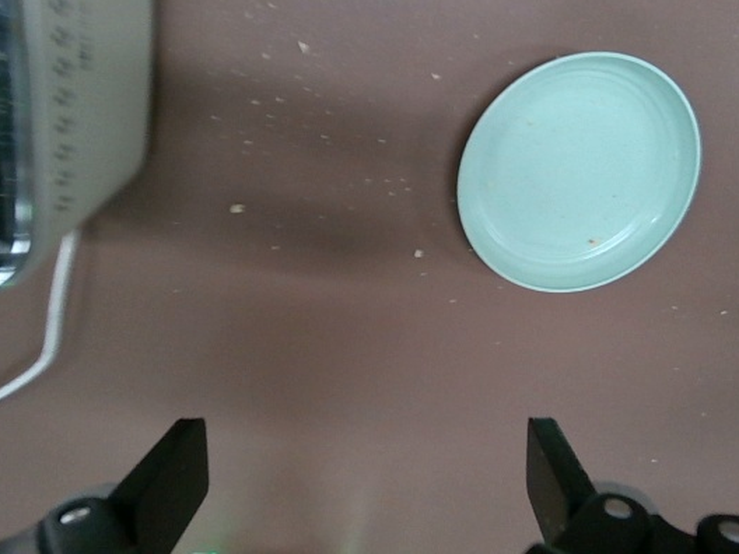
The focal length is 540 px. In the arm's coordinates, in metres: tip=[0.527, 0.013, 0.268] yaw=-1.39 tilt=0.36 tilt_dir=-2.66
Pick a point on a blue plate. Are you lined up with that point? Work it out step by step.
Blue plate: at (577, 175)
Spot straight below the gripper: (347, 154)
Gap right in the picture ≈ 0.186 m
Gap up in the picture ≈ -0.027 m
Picture right, in the arm's axes = (cos(yaw), sin(yaw)) = (cos(-1.39), sin(-1.39)) = (0.180, -0.984)
Picture up, in the arm's axes = (-sin(yaw), cos(yaw)) = (0.984, 0.180)
Move = gap right × picture right + gap up × picture up = 0.186 × (0.180, -0.984) + (-0.027) × (0.984, 0.180) = (0.007, -0.188) m
New position = tip + move = (0.527, 0.013) + (0.007, -0.188) = (0.534, -0.175) m
Length of the move = √(0.007² + (-0.188)²) = 0.188 m
Lined up (within 0.02 m)? 0.188 ≥ 0.02, so no
